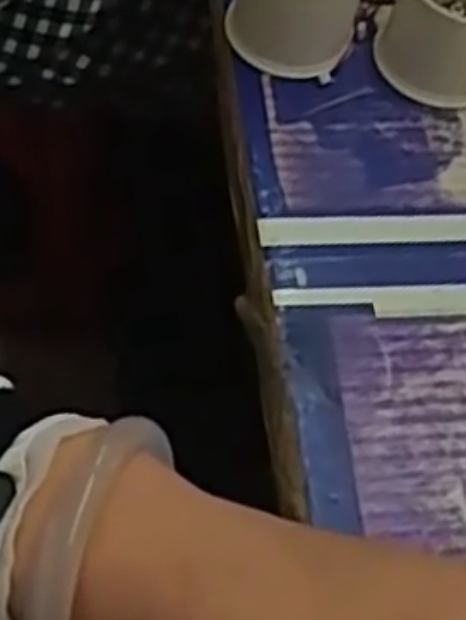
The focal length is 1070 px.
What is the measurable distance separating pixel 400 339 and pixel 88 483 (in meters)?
0.160

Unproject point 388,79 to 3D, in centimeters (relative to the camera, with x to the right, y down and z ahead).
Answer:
(6.7, -9.9, 45.5)

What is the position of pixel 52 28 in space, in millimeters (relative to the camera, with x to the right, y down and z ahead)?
(-118, -184, 677)

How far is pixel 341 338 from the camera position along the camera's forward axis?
1.299ft

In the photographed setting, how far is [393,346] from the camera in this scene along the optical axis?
397 millimetres

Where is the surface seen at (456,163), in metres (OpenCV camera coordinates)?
(0.092, -0.061, 0.442)

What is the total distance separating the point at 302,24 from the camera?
1.459 ft

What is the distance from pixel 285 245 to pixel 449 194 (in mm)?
75

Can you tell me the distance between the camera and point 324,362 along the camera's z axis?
15.34 inches

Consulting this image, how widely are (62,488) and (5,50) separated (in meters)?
0.466

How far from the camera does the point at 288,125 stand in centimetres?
43.8

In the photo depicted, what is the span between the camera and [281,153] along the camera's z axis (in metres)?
0.431

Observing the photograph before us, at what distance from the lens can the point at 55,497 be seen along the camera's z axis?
0.903 feet

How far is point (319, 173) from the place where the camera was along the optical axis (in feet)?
1.407

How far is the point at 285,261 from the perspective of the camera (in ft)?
1.338

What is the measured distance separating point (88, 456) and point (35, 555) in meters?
0.027
